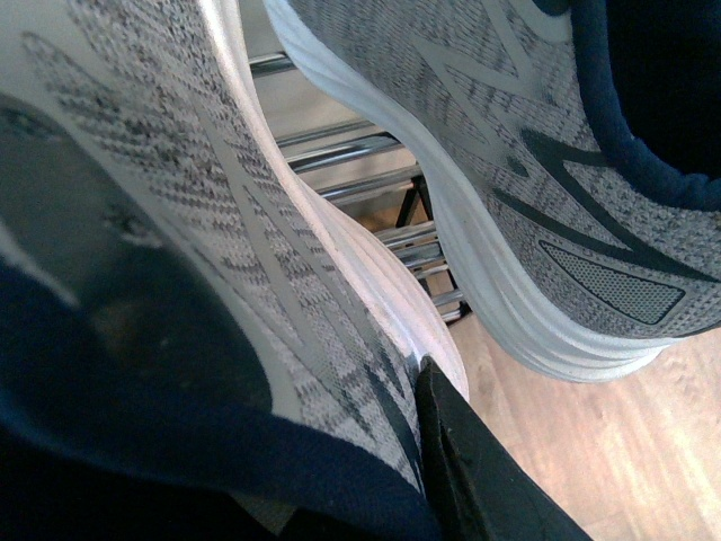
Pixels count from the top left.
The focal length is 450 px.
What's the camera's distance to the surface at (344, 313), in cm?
8.0 cm
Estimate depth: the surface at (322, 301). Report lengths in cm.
7.6 cm
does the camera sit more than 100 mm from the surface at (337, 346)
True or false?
false
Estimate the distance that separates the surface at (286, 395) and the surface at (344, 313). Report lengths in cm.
2.2 cm
